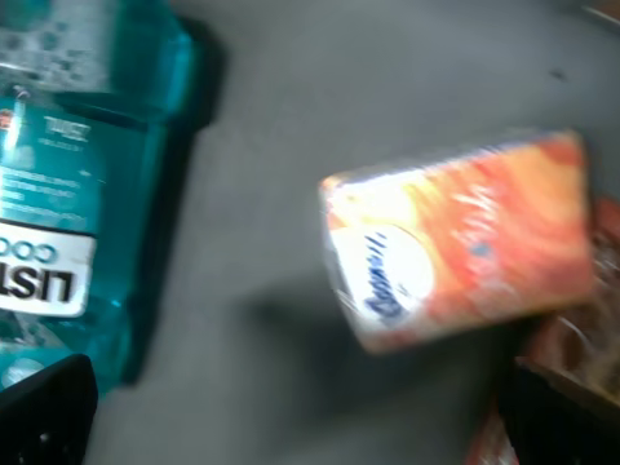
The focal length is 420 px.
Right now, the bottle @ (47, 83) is 9.6 cm from the gripper tips.
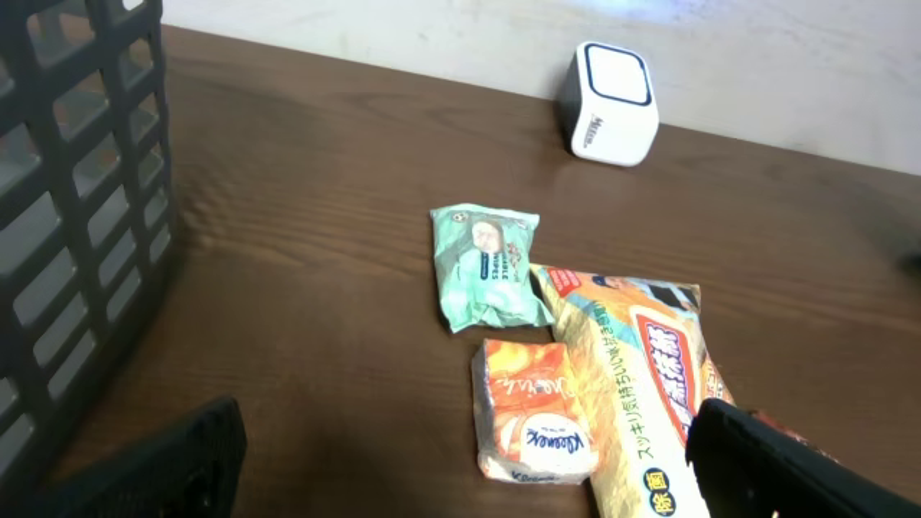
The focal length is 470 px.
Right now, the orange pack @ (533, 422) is 14.9 cm from the gripper tips.
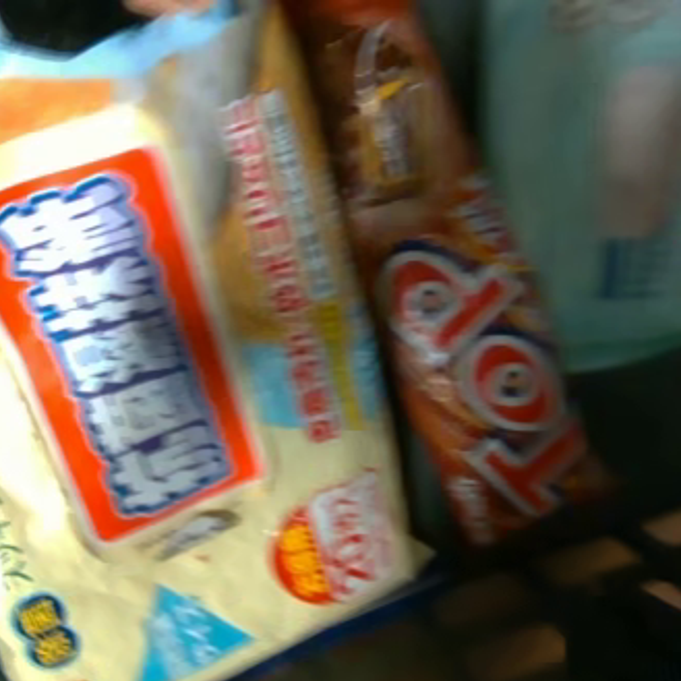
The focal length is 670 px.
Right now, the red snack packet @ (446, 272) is 11.8 cm from the gripper tips.
